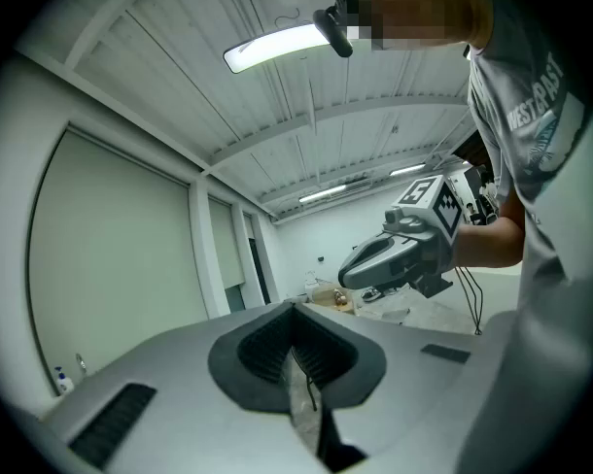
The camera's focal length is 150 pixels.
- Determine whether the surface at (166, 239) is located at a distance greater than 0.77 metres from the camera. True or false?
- True.
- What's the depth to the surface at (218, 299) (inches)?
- Approximately 55.6 inches.
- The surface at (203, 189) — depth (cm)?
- Approximately 167.7 centimetres.
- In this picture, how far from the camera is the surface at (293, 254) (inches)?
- Approximately 170.0 inches.
